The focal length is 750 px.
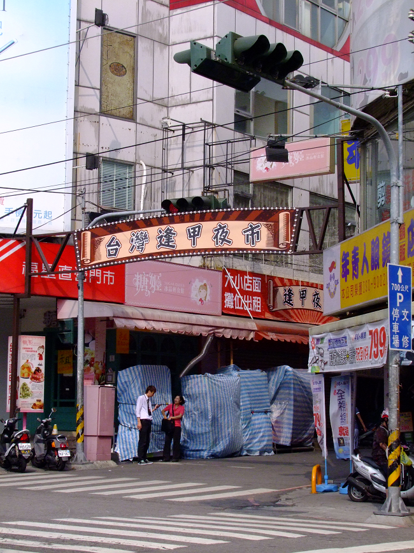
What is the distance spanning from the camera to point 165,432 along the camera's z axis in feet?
63.0

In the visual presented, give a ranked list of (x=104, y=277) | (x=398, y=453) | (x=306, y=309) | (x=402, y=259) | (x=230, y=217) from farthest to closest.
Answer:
(x=306, y=309) → (x=104, y=277) → (x=230, y=217) → (x=402, y=259) → (x=398, y=453)

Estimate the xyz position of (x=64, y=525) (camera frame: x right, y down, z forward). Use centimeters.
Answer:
(-172, 300, 905)

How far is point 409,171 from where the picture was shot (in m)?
14.5

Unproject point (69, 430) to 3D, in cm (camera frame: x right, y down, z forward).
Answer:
(-390, 434, 2122)

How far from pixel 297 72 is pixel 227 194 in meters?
7.24

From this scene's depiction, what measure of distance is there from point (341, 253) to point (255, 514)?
6.94 meters

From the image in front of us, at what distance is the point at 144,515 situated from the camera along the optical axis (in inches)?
409

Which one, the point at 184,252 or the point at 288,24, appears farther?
the point at 288,24

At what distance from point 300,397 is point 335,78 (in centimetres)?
1415

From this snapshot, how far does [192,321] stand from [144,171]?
559 centimetres

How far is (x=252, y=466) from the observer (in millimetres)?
18359

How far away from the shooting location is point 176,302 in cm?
2214

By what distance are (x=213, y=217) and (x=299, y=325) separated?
9.67 metres

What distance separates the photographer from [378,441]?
492 inches

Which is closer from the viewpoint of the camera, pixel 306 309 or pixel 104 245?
pixel 104 245

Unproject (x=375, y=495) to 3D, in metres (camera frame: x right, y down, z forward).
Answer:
(2.76, 3.58, 12.30)

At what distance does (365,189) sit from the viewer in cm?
1678

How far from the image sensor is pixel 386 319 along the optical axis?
12133 millimetres

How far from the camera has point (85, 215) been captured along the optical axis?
2009cm

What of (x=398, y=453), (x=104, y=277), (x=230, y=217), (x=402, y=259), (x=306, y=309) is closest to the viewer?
(x=398, y=453)

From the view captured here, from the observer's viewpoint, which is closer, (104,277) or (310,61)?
(104,277)

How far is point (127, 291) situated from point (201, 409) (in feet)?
12.9
